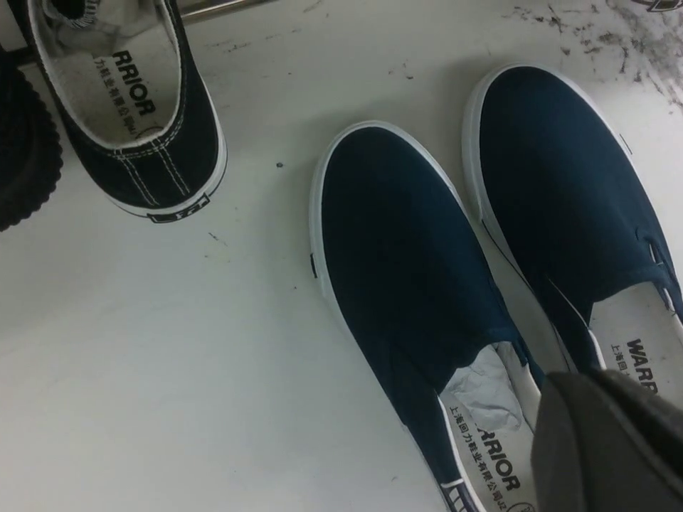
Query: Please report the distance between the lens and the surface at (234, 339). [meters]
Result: 0.402
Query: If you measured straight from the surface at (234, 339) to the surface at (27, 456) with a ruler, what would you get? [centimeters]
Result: 13.7
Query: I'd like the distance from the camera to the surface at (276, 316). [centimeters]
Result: 40.7
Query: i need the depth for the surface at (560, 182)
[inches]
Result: 14.3
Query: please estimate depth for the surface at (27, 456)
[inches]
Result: 14.9
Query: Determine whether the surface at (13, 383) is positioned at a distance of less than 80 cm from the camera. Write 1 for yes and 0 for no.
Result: 1
